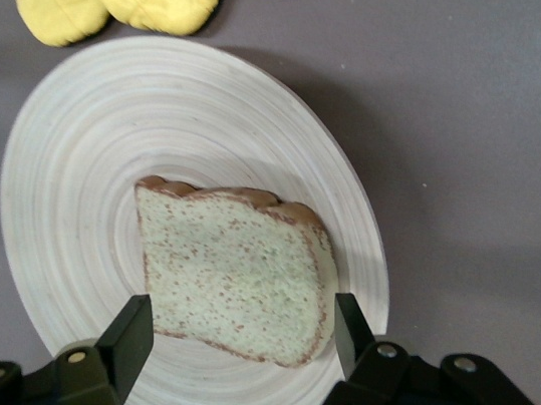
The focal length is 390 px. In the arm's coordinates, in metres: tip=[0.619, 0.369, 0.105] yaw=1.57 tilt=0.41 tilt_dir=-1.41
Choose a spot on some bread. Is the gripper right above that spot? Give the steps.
Bread: pixel (237, 266)
Spot straight below the gripper: (292, 251)
Gap right in the picture ≈ -0.038 m
Gap up in the picture ≈ -0.018 m
Picture right, in the arm's axes = (cos(yaw), sin(yaw)) = (cos(1.57), sin(1.57)) = (0.001, 1.000)
Picture up, in the arm's axes = (-sin(yaw), cos(yaw)) = (-1.000, 0.001)
Move = gap right * picture right + gap up * picture up = -0.038 * (0.001, 1.000) + (-0.018) * (-1.000, 0.001) = (0.018, -0.038) m
Goal = tip + move = (0.619, 0.369) + (0.018, -0.038) = (0.637, 0.331) m
Distance to move = sqrt(0.018^2 + (-0.038)^2) = 0.042 m
Lined up (within 0.02 m)? 0.042 >= 0.02, so no
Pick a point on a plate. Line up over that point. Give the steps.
Plate: pixel (96, 154)
Spot straight below the gripper: (292, 251)
Gap right in the picture ≈ -0.156 m
Gap up in the picture ≈ 0.047 m
Picture right, in the arm's axes = (cos(yaw), sin(yaw)) = (cos(1.57), sin(1.57)) = (0.001, 1.000)
Picture up, in the arm's axes = (-sin(yaw), cos(yaw)) = (-1.000, 0.001)
Move = gap right * picture right + gap up * picture up = -0.156 * (0.001, 1.000) + 0.047 * (-1.000, 0.001) = (-0.047, -0.156) m
Goal = tip + move = (0.619, 0.369) + (-0.047, -0.156) = (0.572, 0.213) m
Distance to move = sqrt((-0.047)^2 + (-0.156)^2) = 0.163 m
Lined up before moving (within 0.02 m)? 0.163 >= 0.02, so no
